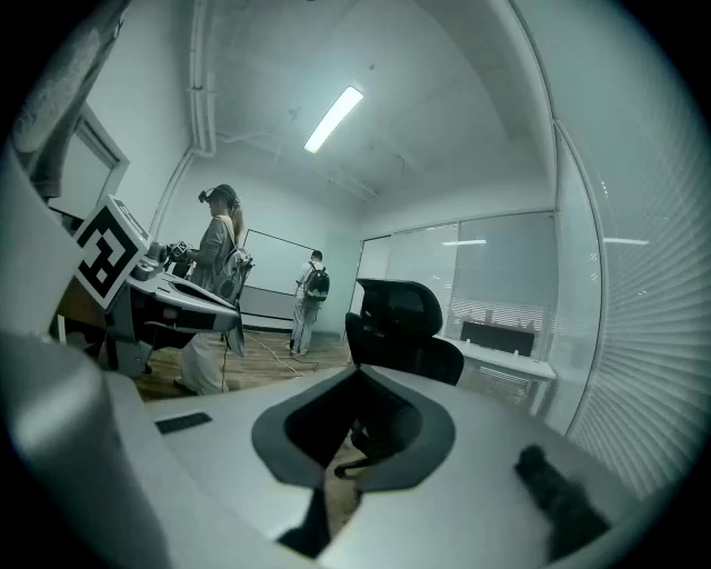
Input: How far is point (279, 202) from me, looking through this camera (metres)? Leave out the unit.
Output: 2.98
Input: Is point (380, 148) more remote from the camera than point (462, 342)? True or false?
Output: true
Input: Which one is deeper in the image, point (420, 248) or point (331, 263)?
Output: point (331, 263)
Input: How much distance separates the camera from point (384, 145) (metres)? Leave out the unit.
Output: 2.51
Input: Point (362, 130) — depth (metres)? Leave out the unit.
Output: 2.27
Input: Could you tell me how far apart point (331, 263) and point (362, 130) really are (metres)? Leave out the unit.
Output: 2.67
